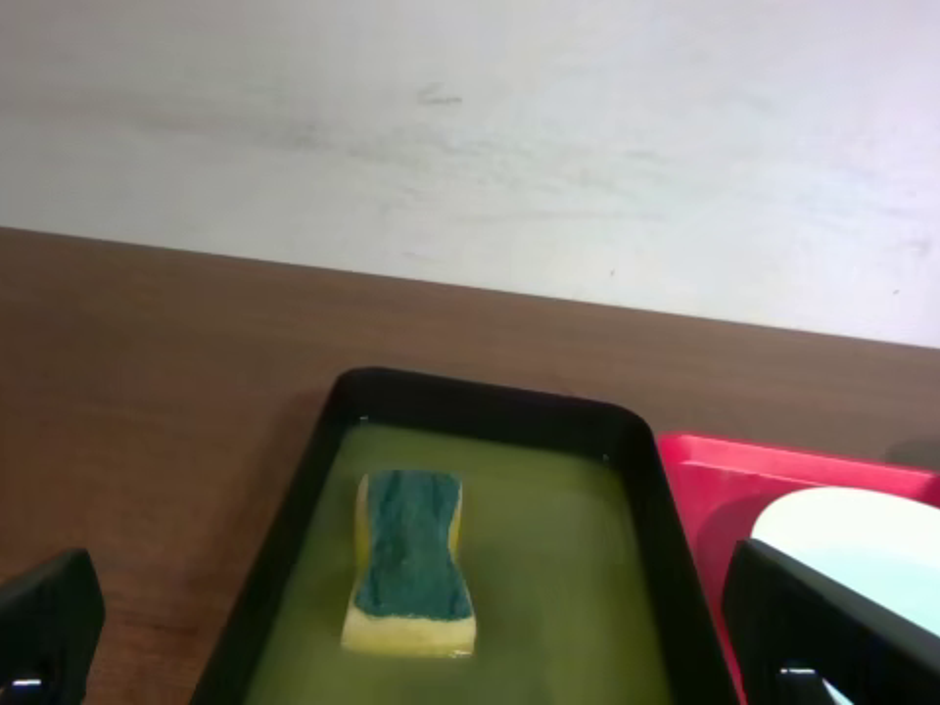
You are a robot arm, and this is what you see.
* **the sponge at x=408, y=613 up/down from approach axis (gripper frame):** 134 mm down.
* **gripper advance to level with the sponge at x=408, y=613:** 112 mm.
